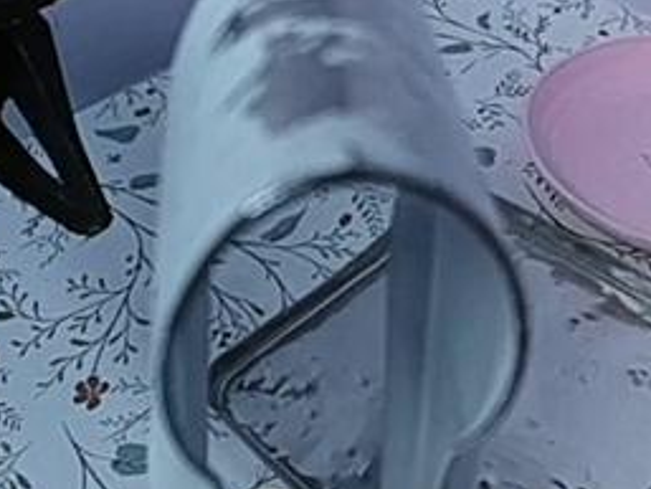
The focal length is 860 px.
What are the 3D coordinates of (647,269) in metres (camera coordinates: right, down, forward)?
(0.160, 0.013, 0.410)

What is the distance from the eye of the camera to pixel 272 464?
35.1 centimetres

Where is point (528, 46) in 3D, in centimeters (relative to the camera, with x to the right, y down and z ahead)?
(13.8, -13.4, 56.8)

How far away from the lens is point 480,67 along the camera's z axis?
556mm

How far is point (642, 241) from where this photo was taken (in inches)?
15.54

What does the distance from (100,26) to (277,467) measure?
403 millimetres

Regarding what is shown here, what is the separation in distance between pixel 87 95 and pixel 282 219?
26.4 cm

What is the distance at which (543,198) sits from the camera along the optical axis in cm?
45.7

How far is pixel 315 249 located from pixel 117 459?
0.495ft

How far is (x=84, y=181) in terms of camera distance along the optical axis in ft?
0.955

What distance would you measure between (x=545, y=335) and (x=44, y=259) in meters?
0.271

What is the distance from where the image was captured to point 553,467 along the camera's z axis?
334 mm

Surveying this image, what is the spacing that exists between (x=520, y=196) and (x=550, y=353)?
0.113 meters

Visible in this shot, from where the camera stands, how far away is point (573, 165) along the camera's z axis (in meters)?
0.464

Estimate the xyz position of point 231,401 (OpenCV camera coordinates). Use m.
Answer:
(-0.041, 0.070, 0.378)

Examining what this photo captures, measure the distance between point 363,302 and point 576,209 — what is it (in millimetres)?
119

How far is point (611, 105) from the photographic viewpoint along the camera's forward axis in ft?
1.631

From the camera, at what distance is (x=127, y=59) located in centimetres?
64.9
